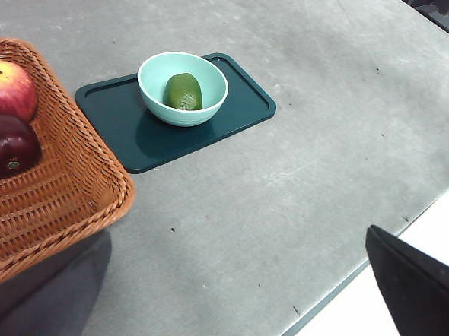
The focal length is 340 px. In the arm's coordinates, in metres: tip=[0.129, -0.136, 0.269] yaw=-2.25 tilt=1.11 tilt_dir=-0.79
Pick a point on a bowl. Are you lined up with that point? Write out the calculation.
Bowl: at (154, 69)
Spot straight below the gripper: below the picture
Offset right in the picture: about -0.079 m
Offset up in the picture: about 0.346 m
Picture right, in the arm's axes = (cos(yaw), sin(yaw)) = (cos(-2.25), sin(-2.25)) = (-0.628, -0.778)
Picture up, in the arm's axes = (-sin(yaw), cos(yaw)) = (0.778, -0.628)
Move = offset right * picture right + offset up * picture up = -0.079 * (-0.628, -0.778) + 0.346 * (0.778, -0.628) = (0.319, -0.156) m
Target = tip + move = (0.129, -0.136) + (0.319, -0.156) = (0.448, -0.292) m
Distance to move = sqrt(0.319^2 + (-0.156)^2) = 0.355 m
Lined up (within 0.02 m)? 0.355 >= 0.02, so no
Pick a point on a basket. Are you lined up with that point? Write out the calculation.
Basket: at (59, 191)
Spot straight below the gripper: below the picture
Offset right in the picture: about -0.151 m
Offset up in the picture: about 0.166 m
Picture right, in the arm's axes = (cos(yaw), sin(yaw)) = (cos(-2.25), sin(-2.25)) = (-0.628, -0.778)
Picture up, in the arm's axes = (-sin(yaw), cos(yaw)) = (0.778, -0.628)
Move = offset right * picture right + offset up * picture up = -0.151 * (-0.628, -0.778) + 0.166 * (0.778, -0.628) = (0.224, 0.013) m
Target = tip + move = (0.129, -0.136) + (0.224, 0.013) = (0.353, -0.123) m
Distance to move = sqrt(0.224^2 + 0.013^2) = 0.224 m
Lined up (within 0.02 m)? 0.224 >= 0.02, so no
